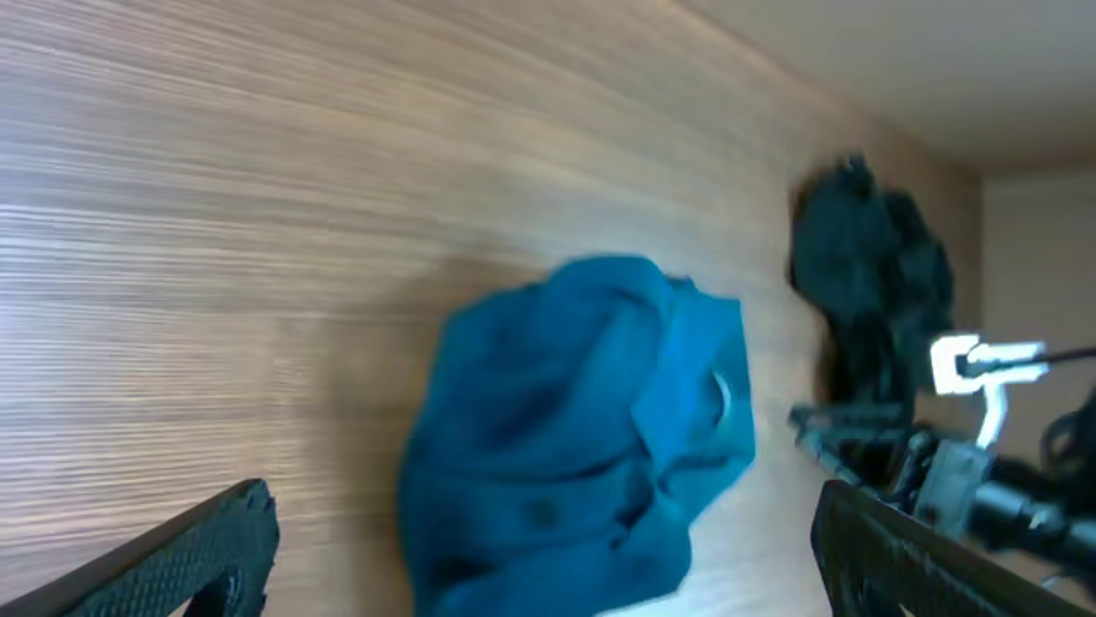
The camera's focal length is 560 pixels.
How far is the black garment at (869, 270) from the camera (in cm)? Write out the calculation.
Physical size ≈ 25.6 cm
Opposite edges: (836, 168), (913, 402)
Size in pixels = √((913 − 836)² + (402 − 168)²) = 246 px
Distance from the camera = focal length × physical size ÷ size in pixels = 560 × 25.6 ÷ 246 = 58.3 cm
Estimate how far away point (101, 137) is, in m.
0.24
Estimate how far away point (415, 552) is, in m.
0.30
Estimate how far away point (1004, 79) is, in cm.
53.9
